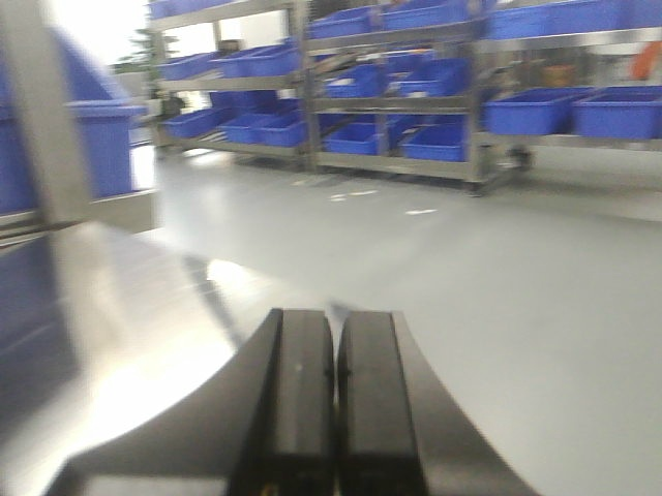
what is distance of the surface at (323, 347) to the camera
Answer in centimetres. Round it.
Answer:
Approximately 10 cm
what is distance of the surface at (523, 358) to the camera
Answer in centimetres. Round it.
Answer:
Approximately 155 cm
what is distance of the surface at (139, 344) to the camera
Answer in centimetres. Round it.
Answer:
Approximately 41 cm
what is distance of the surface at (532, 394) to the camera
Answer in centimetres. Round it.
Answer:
Approximately 141 cm
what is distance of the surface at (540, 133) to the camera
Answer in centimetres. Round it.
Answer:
Approximately 259 cm
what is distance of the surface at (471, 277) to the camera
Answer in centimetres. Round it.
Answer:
Approximately 205 cm
